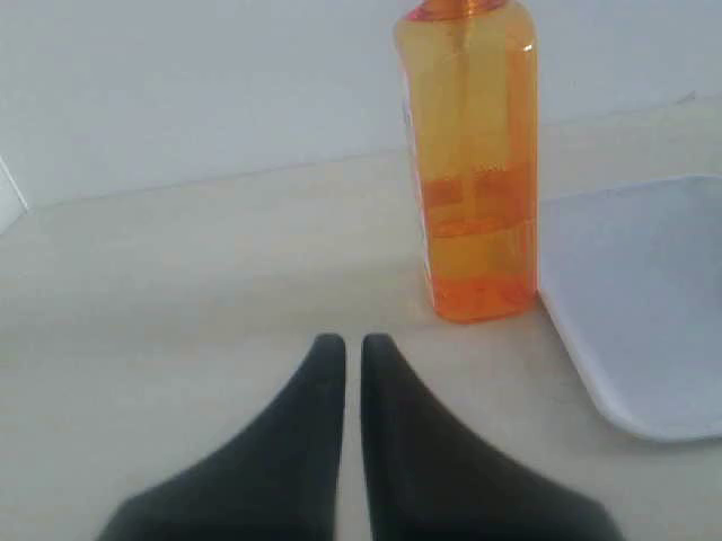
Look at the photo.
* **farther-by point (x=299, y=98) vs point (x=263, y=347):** 23.7 centimeters
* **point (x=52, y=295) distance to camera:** 51.4 centimeters
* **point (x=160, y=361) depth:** 41.2 centimeters
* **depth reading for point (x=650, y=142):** 58.2 centimeters
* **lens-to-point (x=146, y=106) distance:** 63.6 centimeters
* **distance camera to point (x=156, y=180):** 68.9 centimeters
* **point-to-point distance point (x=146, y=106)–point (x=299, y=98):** 17.4 centimeters
